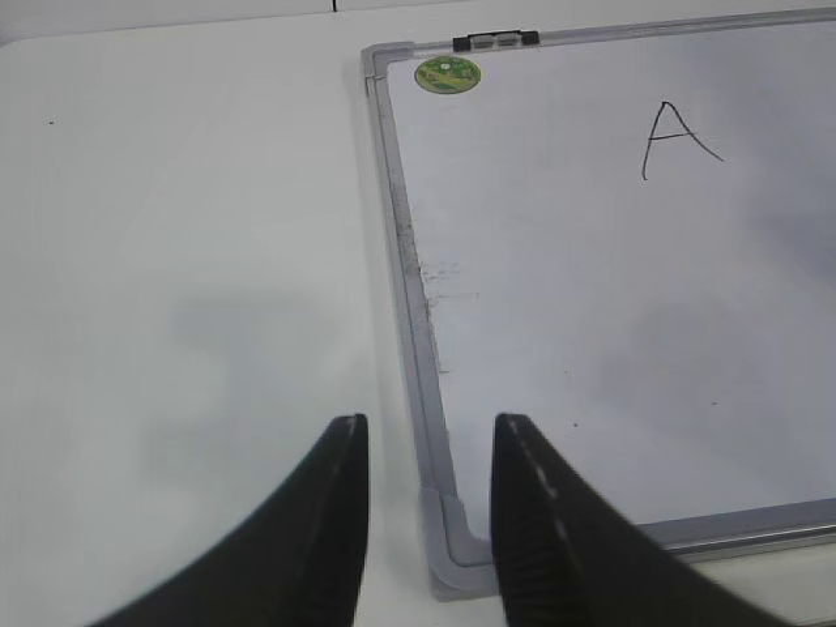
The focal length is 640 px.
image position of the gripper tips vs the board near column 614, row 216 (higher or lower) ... Lower.
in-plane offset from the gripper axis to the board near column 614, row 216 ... 5.1 inches to the right; 1.3 inches down.
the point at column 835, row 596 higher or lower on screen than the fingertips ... Lower.
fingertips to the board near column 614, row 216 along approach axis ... 13.0 inches.
